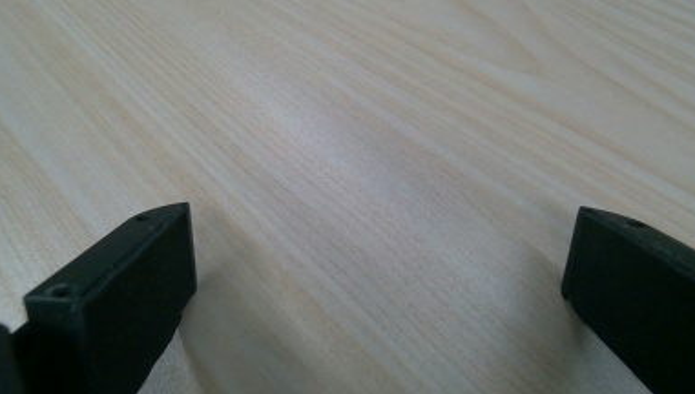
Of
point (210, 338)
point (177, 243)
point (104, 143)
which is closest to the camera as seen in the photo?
point (177, 243)

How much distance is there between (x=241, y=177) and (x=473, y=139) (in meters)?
0.069

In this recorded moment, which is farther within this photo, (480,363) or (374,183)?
(374,183)

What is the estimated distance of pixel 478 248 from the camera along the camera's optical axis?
4.13 inches

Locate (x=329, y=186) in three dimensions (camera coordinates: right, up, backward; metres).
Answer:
(-0.005, 0.003, -0.112)

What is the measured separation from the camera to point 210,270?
0.101 m

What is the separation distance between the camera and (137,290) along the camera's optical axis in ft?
0.205

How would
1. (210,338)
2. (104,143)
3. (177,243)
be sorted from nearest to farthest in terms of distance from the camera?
(177,243)
(210,338)
(104,143)

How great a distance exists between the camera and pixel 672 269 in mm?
62

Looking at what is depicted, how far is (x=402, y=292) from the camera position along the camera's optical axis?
0.100m

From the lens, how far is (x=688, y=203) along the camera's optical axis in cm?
11.2

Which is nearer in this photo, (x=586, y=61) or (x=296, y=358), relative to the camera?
(x=296, y=358)

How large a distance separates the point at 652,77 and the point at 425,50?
0.075 m

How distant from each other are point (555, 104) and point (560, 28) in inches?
1.40

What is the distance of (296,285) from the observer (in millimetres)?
100

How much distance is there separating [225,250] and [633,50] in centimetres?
14.9

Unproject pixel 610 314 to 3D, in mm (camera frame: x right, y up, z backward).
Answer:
(48, -22, -74)

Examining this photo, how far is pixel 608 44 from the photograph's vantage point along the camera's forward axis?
0.138 m

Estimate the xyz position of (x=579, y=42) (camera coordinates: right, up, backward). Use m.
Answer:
(0.081, 0.054, -0.138)

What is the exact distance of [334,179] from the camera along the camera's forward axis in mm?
113

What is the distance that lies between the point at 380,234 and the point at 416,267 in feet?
0.042

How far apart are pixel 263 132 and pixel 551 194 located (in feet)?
0.280

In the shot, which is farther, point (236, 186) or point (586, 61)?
point (586, 61)
